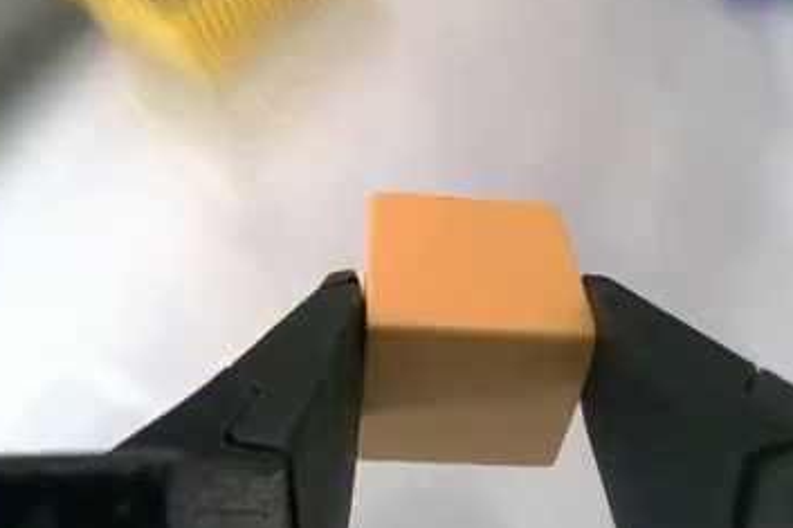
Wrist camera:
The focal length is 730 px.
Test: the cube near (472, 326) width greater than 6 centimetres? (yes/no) no
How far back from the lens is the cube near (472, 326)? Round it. about 9 centimetres
